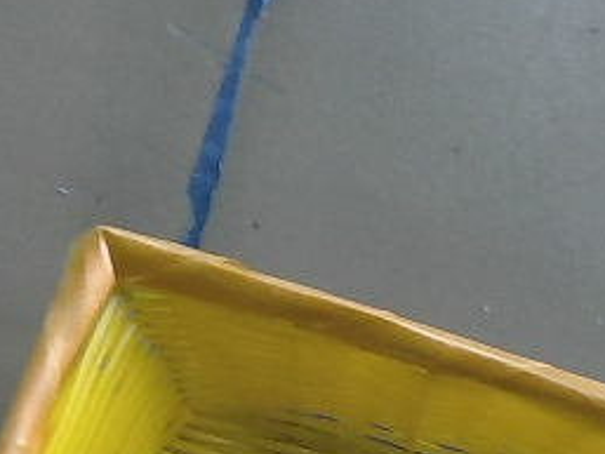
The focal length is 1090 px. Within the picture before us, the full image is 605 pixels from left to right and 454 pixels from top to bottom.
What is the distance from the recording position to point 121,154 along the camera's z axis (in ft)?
1.244

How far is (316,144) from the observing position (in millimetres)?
380

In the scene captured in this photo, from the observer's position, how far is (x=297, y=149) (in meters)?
0.379

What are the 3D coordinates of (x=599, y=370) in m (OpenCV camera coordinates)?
(0.099, 0.048, 0.361)

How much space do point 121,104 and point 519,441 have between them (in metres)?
0.177

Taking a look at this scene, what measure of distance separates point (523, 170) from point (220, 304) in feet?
0.432

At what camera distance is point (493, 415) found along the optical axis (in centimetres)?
31.1

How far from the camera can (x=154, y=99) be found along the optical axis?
0.383 metres

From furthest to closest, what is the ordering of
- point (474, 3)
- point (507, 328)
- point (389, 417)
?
point (474, 3) > point (507, 328) > point (389, 417)

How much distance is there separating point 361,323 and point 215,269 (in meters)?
0.043

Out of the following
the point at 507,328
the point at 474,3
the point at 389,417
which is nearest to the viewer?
the point at 389,417

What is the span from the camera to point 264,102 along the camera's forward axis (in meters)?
0.383

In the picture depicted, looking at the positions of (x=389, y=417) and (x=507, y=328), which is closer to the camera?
(x=389, y=417)

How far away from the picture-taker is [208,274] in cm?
29.9

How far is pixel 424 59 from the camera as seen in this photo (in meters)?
0.386

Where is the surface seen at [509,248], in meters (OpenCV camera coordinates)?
(0.071, 0.007, 0.371)

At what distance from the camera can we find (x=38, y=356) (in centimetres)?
29.4

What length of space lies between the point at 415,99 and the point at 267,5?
0.063 meters

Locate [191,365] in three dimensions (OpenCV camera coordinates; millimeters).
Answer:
(-34, 42, 329)

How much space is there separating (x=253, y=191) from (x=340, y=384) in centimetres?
8.4

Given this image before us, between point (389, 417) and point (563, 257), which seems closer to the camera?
point (389, 417)

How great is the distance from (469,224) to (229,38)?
0.107 meters
